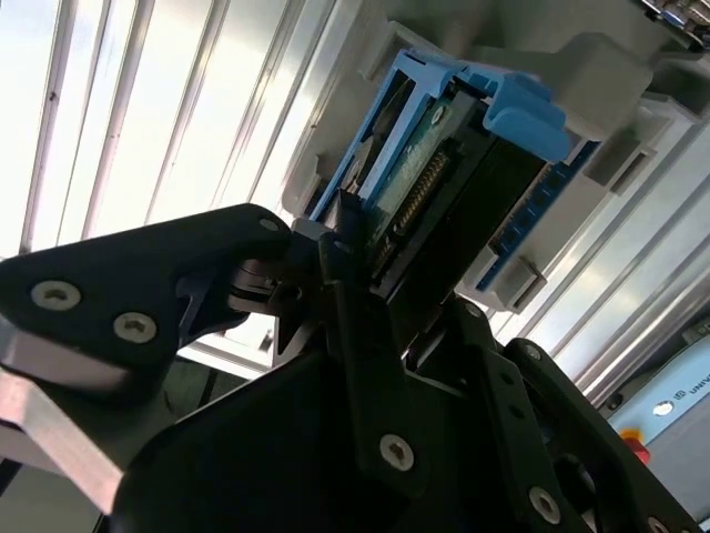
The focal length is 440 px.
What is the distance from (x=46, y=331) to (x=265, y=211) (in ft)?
0.203

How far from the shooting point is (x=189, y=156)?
1.007 feet

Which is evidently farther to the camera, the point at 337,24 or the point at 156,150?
the point at 156,150

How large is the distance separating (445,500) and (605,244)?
1.116ft

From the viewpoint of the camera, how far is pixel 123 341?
2.57 inches

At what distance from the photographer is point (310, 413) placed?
0.240 feet

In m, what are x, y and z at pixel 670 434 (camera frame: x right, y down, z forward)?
(0.295, 0.158, 0.403)

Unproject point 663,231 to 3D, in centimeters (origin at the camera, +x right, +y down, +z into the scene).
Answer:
(24.7, -2.6, 34.5)

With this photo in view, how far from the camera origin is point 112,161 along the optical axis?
1.008ft

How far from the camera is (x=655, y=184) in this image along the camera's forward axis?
1.070 feet

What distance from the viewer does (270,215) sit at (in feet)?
0.373

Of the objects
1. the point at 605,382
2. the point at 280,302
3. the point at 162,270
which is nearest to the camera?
the point at 162,270

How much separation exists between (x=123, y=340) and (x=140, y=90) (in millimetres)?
274

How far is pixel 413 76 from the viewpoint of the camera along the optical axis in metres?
0.160

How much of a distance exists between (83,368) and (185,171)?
0.275m

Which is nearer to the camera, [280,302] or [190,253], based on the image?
[190,253]

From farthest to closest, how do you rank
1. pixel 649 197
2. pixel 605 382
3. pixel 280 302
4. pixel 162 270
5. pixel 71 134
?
pixel 605 382
pixel 649 197
pixel 71 134
pixel 280 302
pixel 162 270

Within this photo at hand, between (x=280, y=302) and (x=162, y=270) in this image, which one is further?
(x=280, y=302)

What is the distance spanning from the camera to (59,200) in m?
0.319

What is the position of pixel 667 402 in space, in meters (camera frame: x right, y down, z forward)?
(0.275, 0.121, 0.380)

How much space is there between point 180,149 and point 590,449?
0.297 meters

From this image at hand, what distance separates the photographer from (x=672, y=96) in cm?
26.6

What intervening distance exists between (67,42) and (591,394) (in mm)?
516
